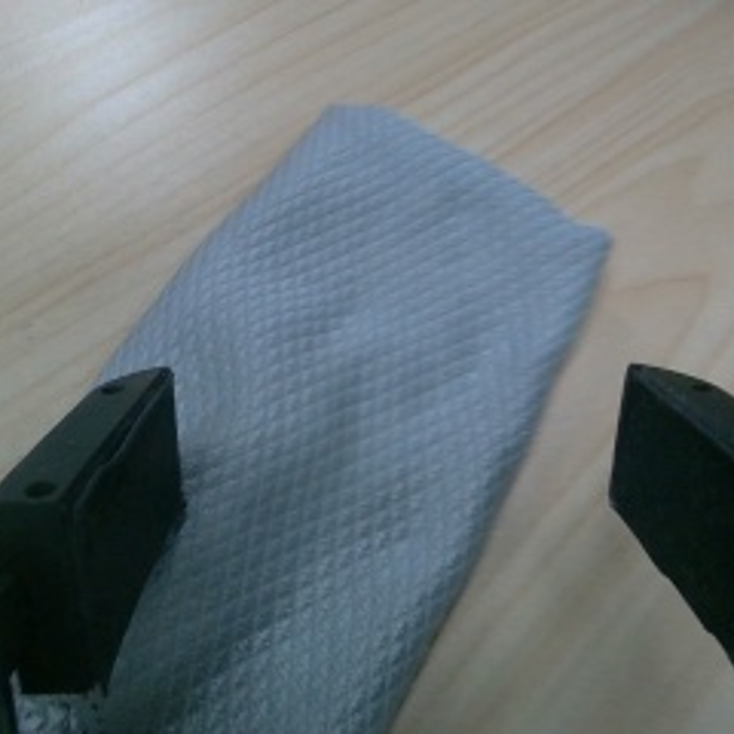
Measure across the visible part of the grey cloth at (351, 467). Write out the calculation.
True span ≈ 7.1 cm
Endpoints: (113, 358), (486, 529)
Apparent span = √((486 − 113)² + (529 − 358)²) = 410 px
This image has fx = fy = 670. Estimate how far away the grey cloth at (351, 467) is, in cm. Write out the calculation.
Depth = focal length × true span / apparent span = 670 × 7.1 / 410 = 11.6 cm
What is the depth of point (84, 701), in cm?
8.8
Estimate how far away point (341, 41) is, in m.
0.18
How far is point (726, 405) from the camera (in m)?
0.08
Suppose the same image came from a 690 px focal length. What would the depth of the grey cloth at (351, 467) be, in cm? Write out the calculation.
Depth = focal length × true span / apparent span = 690 × 7.1 / 410 = 11.9 cm
